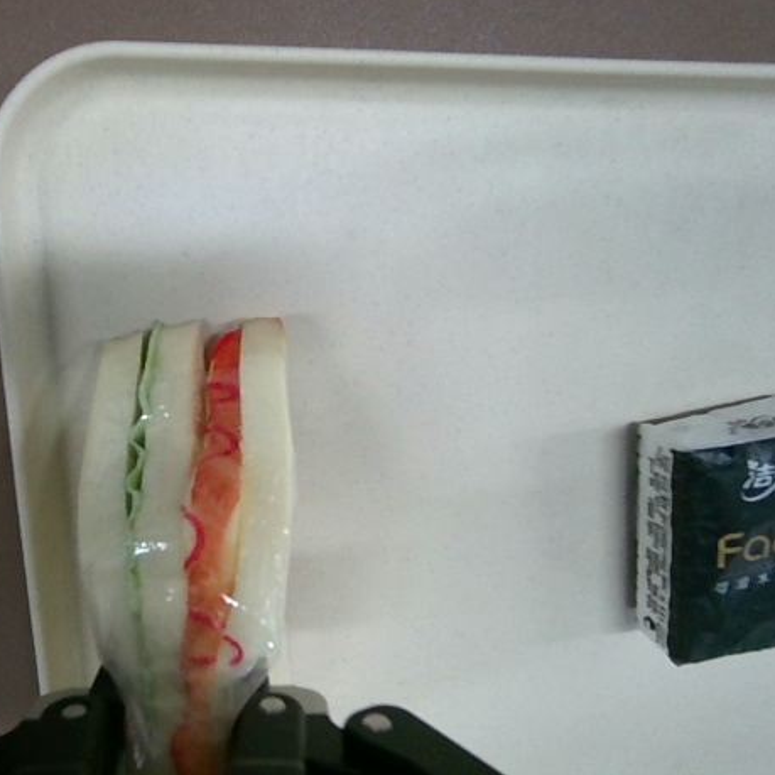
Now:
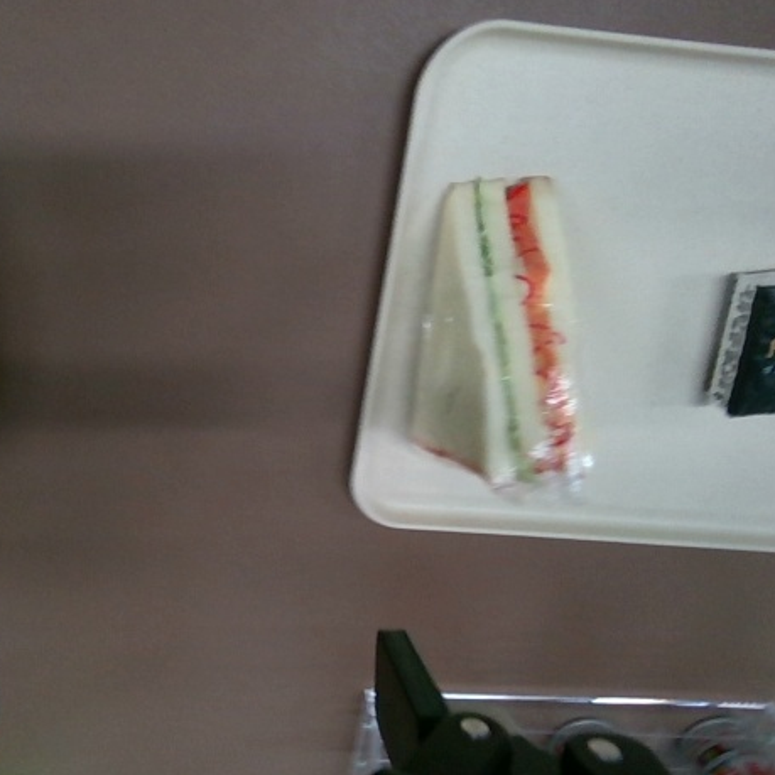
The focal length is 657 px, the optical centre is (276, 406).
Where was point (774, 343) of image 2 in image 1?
[722, 544]
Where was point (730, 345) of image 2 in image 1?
[652, 543]
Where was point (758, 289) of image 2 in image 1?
[676, 456]
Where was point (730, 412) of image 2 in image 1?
[674, 656]
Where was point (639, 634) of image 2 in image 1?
out of view
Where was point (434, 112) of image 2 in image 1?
[46, 214]
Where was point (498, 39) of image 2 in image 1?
[128, 80]
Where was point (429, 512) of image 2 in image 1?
out of view
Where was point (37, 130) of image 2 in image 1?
out of view
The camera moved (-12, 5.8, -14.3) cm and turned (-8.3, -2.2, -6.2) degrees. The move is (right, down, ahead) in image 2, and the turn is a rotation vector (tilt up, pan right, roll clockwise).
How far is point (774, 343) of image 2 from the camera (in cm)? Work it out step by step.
Match in image 1: (722, 544)
Lens distortion: small
With the camera's turn undone = (722, 544) rotated by (8.3, 2.2, 6.2) degrees = (735, 498)
Parallax in y = 498 - 343 = 155 px
Pixels from centre = 498 - 406 = 92 px
Depth = (focal length × move down - pixels from centre × move ahead) / parallax = (657 × 5.8 - 92 × (-14.3)) / 155 = (3810.6 - (-1315.6)) / 155 = 5126.2 / 155 = 33.1 cm
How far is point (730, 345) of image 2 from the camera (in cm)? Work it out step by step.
Match in image 1: (652, 543)
Lens distortion: small
With the camera's turn undone = (652, 543) rotated by (8.3, 2.2, 6.2) degrees = (665, 489)
Parallax in y = 489 - 345 = 144 px
Pixels from centre = 489 - 406 = 83 px
Depth = (focal length × move down - pixels from centre × move ahead) / parallax = (657 × 5.8 - 83 × (-14.3)) / 144 = (3810.6 - (-1186.9)) / 144 = 4997.5 / 144 = 34.7 cm
